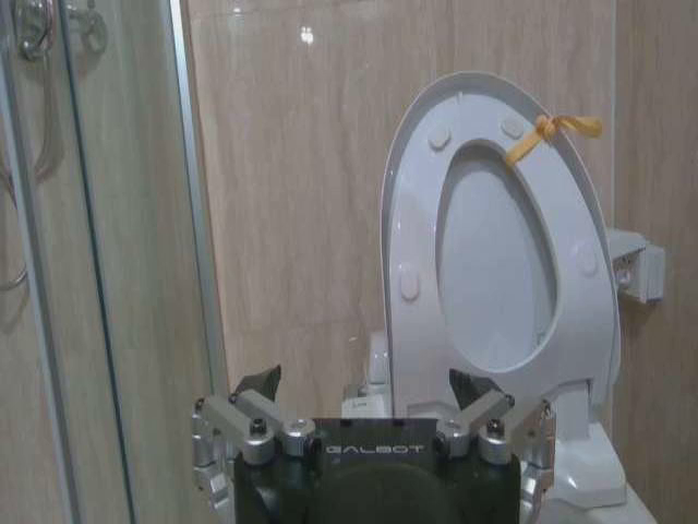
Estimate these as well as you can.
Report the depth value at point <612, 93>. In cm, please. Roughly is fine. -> 90 cm.
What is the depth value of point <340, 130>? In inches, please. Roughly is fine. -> 35 in.
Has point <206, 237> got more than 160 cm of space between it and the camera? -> Nope.
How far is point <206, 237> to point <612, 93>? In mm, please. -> 1067 mm.
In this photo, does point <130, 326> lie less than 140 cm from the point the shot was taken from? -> Yep.
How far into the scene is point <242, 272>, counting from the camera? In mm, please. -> 909 mm.
